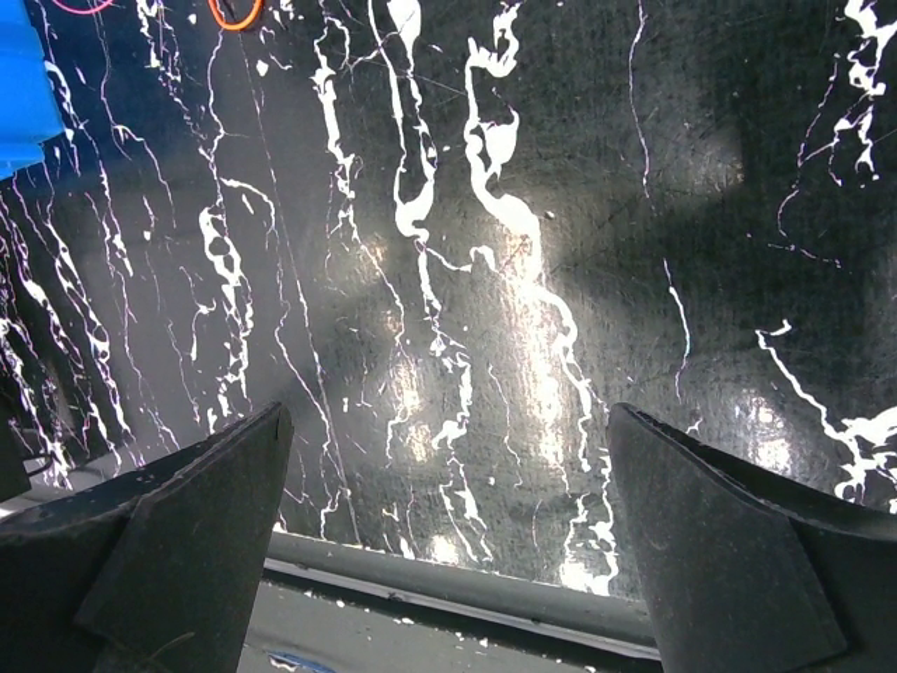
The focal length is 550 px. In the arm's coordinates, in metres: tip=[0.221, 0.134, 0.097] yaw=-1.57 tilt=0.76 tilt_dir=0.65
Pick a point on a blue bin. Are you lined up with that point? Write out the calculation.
Blue bin: pixel (30, 112)
Where the gripper would land if lowered straight down: (556, 337)
Error right in the image ≈ -0.315 m
Error up in the image ≈ 0.102 m
Image right, in the arm's axes = (cos(yaw), sin(yaw)) = (cos(-1.57), sin(-1.57)) = (0.001, -1.000)
Image up, in the arm's axes = (-sin(yaw), cos(yaw)) = (1.000, 0.001)
Move = error right × image right + error up × image up = -0.315 × (0.001, -1.000) + 0.102 × (1.000, 0.001) = (0.102, 0.315) m
New position = tip + move = (0.221, 0.134) + (0.102, 0.315) = (0.323, 0.449) m
Length of the move = √(0.102² + 0.315²) = 0.331 m
Lined up (within 0.02 m)? 0.331 ≥ 0.02, so no
